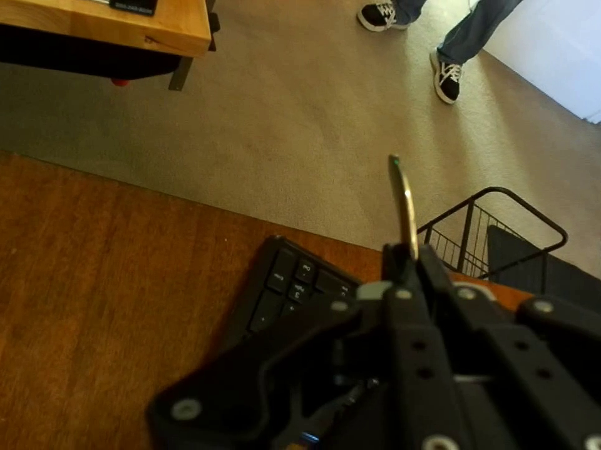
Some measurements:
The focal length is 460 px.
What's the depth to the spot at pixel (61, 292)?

It's 0.30 meters away.

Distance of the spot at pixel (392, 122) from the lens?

Looks like 1.73 meters.

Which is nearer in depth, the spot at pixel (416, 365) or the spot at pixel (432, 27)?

The spot at pixel (416, 365), by the look of it.

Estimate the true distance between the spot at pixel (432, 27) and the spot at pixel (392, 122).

The distance is about 0.73 meters.

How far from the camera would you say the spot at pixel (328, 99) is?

About 1.63 meters.

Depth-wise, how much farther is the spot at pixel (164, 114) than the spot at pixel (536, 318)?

Estimated 1.19 meters.

